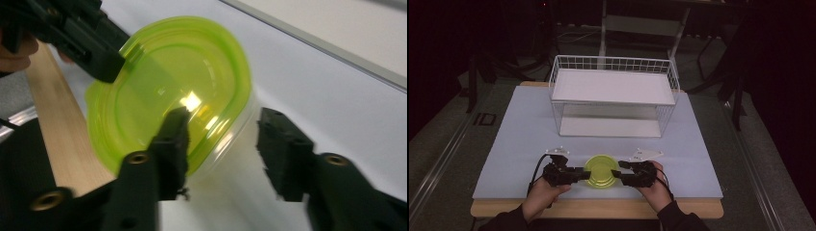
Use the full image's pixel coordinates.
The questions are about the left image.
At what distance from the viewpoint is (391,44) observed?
0.188 metres

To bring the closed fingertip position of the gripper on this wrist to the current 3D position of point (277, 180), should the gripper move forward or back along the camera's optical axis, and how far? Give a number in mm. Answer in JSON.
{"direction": "back", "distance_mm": 31}

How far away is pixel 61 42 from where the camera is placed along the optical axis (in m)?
0.132

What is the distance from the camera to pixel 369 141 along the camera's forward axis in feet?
0.510

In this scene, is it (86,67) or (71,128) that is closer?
(86,67)

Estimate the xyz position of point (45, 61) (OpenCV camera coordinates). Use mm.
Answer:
(-233, -80, 306)

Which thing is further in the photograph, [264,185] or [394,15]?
[394,15]

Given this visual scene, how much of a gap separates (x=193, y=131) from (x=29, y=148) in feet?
0.834

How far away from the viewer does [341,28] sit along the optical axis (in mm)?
210

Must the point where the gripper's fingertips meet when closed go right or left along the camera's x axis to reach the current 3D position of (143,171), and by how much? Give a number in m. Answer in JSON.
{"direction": "left", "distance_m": 0.027}

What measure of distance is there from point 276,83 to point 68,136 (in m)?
0.221

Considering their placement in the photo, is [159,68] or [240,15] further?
[240,15]

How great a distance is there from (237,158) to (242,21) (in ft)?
0.598

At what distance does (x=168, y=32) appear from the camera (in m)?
0.146

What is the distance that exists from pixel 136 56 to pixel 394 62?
212 millimetres

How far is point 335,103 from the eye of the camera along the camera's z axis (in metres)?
0.178

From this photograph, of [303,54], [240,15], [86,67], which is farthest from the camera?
[240,15]

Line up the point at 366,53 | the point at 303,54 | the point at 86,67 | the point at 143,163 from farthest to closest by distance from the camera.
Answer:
1. the point at 303,54
2. the point at 366,53
3. the point at 86,67
4. the point at 143,163

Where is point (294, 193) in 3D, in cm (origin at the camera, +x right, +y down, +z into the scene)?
(3.4, 2.9, 7.8)

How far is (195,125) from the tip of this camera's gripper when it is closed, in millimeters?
14

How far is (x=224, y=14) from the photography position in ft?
0.908

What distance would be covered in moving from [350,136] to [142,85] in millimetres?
160

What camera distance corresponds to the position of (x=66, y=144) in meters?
0.216

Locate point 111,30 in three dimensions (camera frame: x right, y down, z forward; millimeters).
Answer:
(-76, -70, 172)

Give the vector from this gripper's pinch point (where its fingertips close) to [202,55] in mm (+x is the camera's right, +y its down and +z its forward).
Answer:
(-10, -46, 27)

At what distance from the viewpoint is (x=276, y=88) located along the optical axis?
196 millimetres

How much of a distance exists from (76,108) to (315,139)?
9.89 inches
